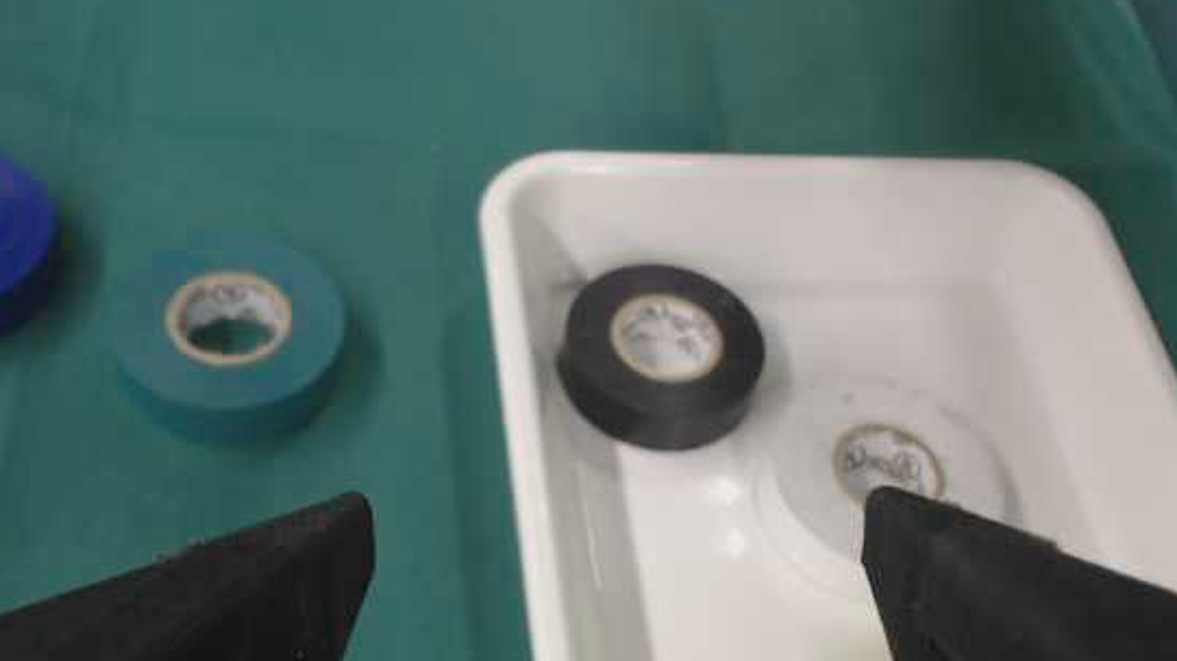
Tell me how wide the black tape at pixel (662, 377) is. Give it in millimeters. 63 mm
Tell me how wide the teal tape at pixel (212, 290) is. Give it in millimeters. 68 mm
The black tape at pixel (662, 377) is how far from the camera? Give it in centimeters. 45.3 cm
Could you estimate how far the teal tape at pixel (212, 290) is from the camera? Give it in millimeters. 448 mm
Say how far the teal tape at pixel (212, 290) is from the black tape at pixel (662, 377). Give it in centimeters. 14.6 cm
